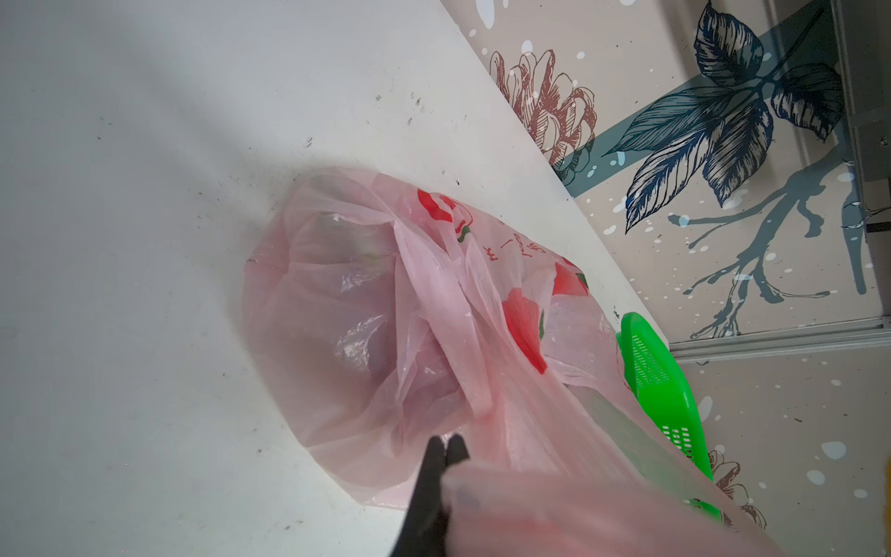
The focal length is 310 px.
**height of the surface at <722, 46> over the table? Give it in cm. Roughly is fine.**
27 centimeters.

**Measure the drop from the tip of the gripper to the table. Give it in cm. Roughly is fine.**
14 centimeters.

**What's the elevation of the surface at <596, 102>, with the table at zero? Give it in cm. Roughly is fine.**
11 centimeters.

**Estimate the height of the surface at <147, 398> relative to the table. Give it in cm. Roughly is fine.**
0 centimeters.

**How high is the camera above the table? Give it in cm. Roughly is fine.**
22 centimeters.

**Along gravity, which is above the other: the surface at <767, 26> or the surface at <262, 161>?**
The surface at <767, 26>.

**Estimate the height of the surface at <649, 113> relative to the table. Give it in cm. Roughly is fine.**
17 centimeters.

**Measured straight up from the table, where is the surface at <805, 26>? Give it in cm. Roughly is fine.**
35 centimeters.

